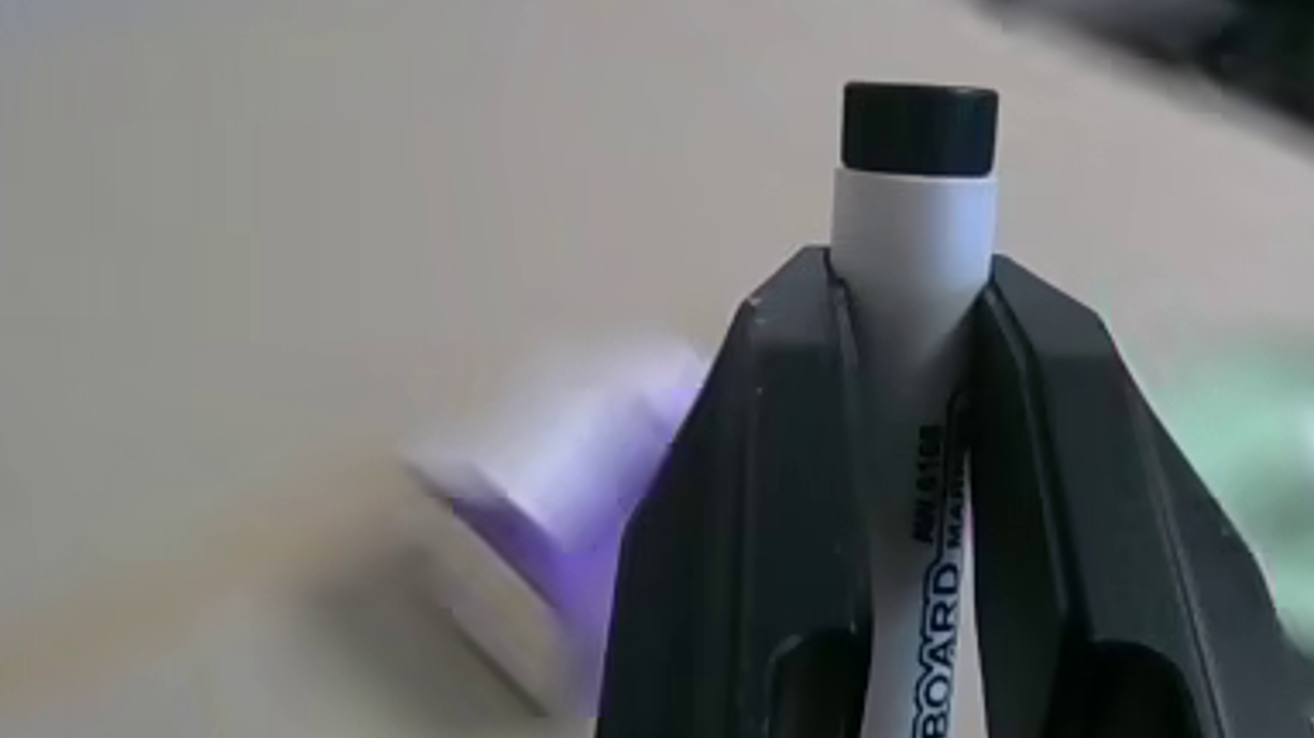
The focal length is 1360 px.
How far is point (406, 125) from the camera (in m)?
0.807
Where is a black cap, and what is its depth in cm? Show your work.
Position in the image: (921, 128)
Edge pixels: (842, 130), (996, 130)
Apparent size = 996 - 842 = 154 px
Real size: about 1.4 cm
Distance = focal length * real size / apparent size = 1360 * 1.4 / 154 = 12.4 cm
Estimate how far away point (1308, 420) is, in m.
0.635
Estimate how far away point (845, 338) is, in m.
0.110
